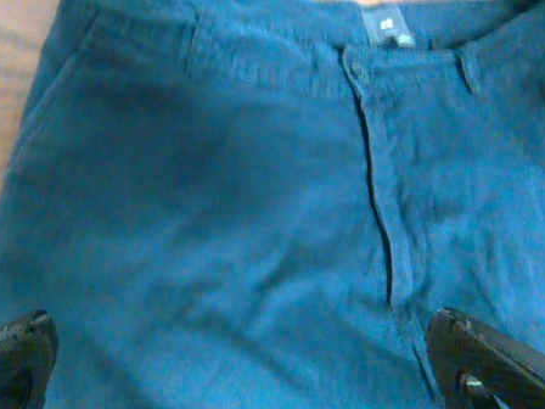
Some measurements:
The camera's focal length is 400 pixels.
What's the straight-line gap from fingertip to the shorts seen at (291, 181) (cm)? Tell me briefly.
Straight-line range from the fingertips to the shorts: 16.9 centimeters.
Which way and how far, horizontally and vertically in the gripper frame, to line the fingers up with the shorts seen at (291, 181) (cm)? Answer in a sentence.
It's 3.1 centimeters right and 3.6 centimeters down in the gripper's frame.
